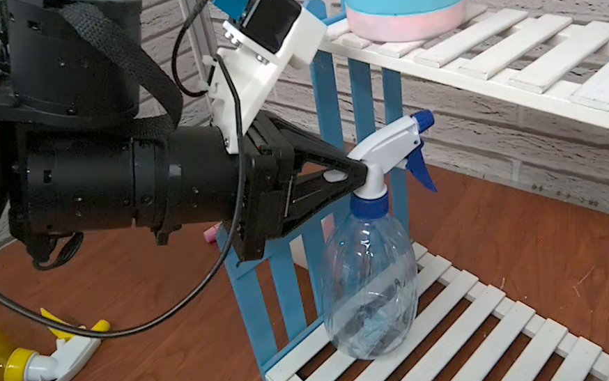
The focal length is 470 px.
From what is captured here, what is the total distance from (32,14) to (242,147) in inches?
4.47

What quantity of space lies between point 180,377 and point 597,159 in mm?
536

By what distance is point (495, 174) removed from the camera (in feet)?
2.175

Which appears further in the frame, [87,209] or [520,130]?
[520,130]

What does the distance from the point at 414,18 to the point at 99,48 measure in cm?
17.8

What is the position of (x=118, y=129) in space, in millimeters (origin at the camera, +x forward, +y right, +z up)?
(269, -98, 31)

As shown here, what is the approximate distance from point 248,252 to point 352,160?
9.9cm

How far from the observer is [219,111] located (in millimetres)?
298

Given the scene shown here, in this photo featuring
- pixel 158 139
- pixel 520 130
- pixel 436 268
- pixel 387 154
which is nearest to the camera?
pixel 158 139

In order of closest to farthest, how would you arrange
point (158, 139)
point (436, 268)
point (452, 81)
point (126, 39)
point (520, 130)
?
1. point (126, 39)
2. point (452, 81)
3. point (158, 139)
4. point (436, 268)
5. point (520, 130)

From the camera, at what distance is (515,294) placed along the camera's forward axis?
479 millimetres

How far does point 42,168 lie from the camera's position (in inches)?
9.95

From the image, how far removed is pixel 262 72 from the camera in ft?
0.928

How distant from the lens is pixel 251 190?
0.932 feet

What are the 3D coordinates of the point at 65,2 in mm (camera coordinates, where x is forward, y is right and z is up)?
(224, -106, 79)

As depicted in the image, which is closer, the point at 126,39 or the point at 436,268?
the point at 126,39

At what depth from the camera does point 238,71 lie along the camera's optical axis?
11.27 inches

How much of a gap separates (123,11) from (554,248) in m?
0.492

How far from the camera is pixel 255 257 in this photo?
309 mm

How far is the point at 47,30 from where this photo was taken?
22.8cm

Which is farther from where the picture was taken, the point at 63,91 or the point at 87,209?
the point at 87,209

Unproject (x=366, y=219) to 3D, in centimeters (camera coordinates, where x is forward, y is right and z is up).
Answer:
(37.5, 5.1, -2.1)

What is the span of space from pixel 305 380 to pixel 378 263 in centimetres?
13.3
